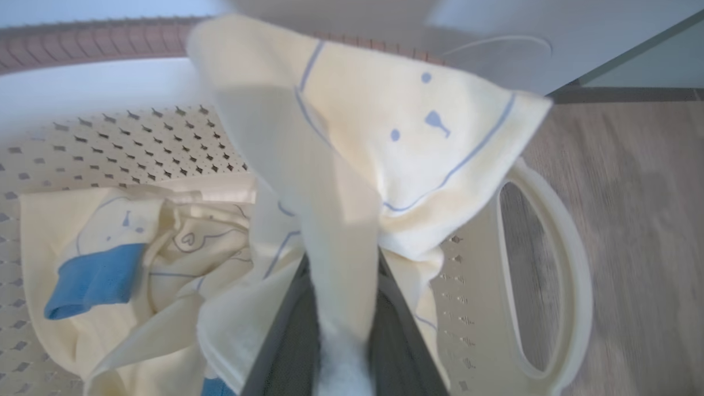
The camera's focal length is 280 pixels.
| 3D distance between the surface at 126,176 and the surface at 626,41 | 375 mm |
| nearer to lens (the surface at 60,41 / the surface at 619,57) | the surface at 60,41 |
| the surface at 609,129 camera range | 457 mm |
